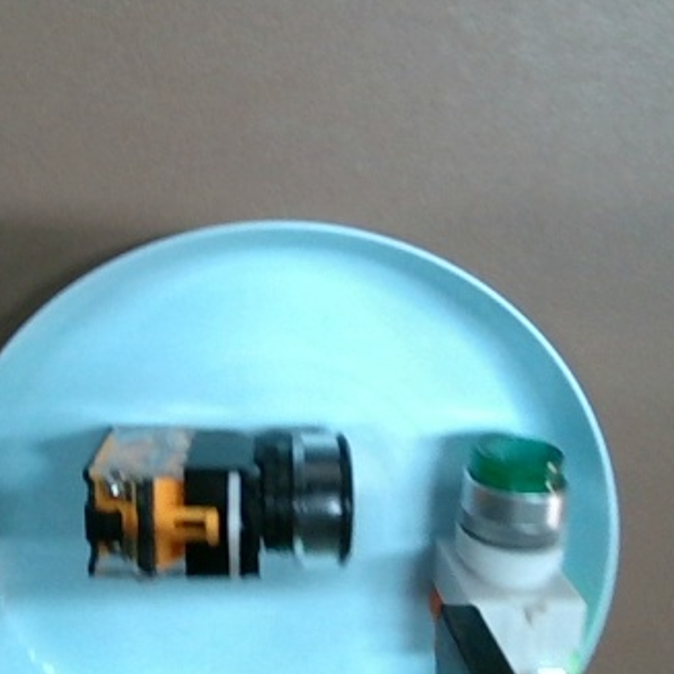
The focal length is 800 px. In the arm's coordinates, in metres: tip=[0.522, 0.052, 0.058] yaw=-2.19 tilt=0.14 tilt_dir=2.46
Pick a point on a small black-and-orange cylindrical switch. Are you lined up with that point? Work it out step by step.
Small black-and-orange cylindrical switch: pixel (219, 501)
Spot straight below the gripper: (215, 545)
Offset right in the image ≈ 0.002 m
Offset up in the image ≈ 0.011 m
Image right, in the arm's axes = (cos(yaw), sin(yaw)) = (cos(-2.19), sin(-2.19)) = (-0.580, -0.814)
Image up, in the arm's axes = (-sin(yaw), cos(yaw)) = (0.814, -0.580)
Move = offset right * image right + offset up * image up = 0.002 * (-0.580, -0.814) + 0.011 * (0.814, -0.580) = (0.008, -0.008) m
Goal = tip + move = (0.522, 0.052) + (0.008, -0.008) = (0.530, 0.044) m
Distance to move = sqrt(0.008^2 + (-0.008)^2) = 0.011 m
Lined up (within 0.02 m)? 0.011 < 0.02, so yes
